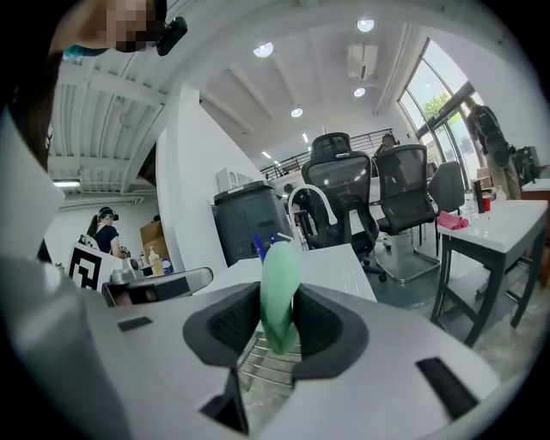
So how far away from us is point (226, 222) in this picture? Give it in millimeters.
Depth: 1014 mm.
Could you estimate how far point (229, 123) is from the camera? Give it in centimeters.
Roughly 463.0 cm.
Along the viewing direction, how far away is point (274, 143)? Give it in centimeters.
I'd say 582.8 cm.
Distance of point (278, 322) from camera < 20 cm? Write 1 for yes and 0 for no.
1
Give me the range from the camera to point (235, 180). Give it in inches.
Approximately 95.7 in.
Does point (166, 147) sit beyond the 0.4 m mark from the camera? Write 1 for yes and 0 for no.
1
